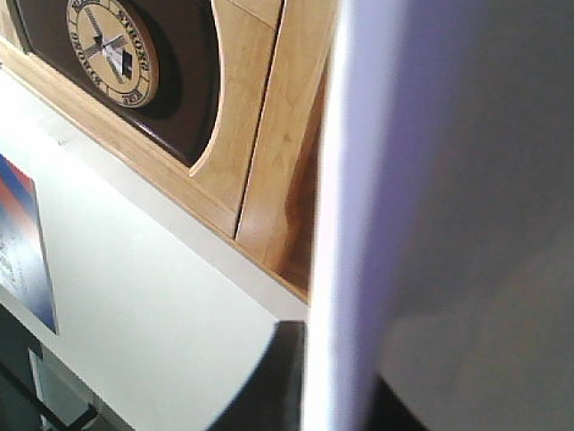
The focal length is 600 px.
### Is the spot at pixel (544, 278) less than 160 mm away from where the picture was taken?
no

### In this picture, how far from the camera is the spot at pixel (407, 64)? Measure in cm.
about 23.1 cm

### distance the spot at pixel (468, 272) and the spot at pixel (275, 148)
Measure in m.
about 0.324 m

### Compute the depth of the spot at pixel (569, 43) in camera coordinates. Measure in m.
about 0.293 m

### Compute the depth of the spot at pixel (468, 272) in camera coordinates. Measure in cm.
about 37.9 cm

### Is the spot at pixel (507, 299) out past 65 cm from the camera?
no

